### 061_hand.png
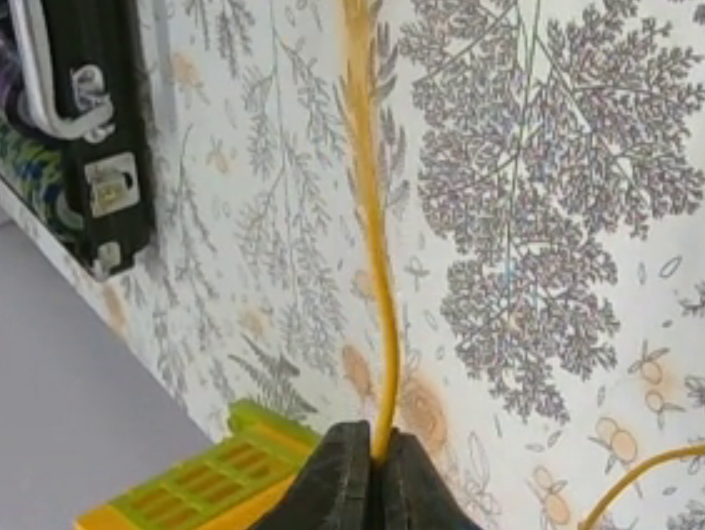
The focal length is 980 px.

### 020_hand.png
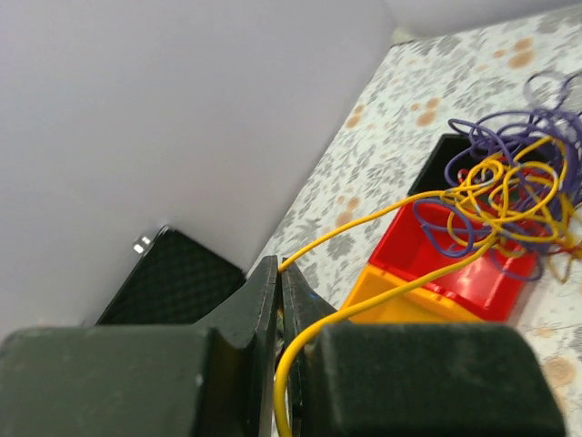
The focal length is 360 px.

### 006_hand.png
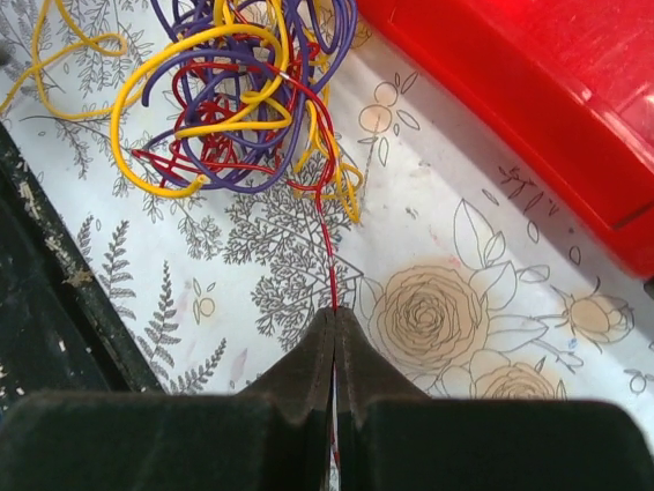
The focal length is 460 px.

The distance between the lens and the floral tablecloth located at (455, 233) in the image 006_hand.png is 16.2cm.
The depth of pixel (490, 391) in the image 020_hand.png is 3.0cm.
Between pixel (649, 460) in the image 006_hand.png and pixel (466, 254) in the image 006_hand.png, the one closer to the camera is pixel (649, 460) in the image 006_hand.png.
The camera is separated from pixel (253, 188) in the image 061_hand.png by 40.6cm.
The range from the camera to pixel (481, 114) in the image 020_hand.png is 62.9cm.
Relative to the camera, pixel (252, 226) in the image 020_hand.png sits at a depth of 81.7cm.
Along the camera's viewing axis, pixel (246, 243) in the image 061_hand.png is 42.8cm out.
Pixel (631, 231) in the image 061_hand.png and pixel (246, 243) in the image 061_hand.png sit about 21.6cm from each other.
